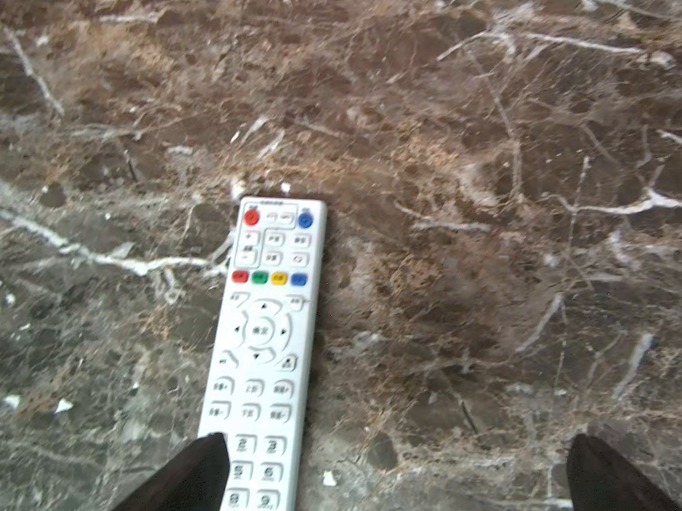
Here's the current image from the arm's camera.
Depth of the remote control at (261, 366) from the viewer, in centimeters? The depth is 18.9cm.
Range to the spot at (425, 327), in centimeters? The depth is 19.8cm.
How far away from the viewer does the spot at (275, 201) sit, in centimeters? Somewhere near 21.4cm.
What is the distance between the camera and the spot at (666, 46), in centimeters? The camera is 21.9cm from the spot at (666, 46).
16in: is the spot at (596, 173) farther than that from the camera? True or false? False
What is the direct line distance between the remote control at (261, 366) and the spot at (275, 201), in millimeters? It comes to 86mm.
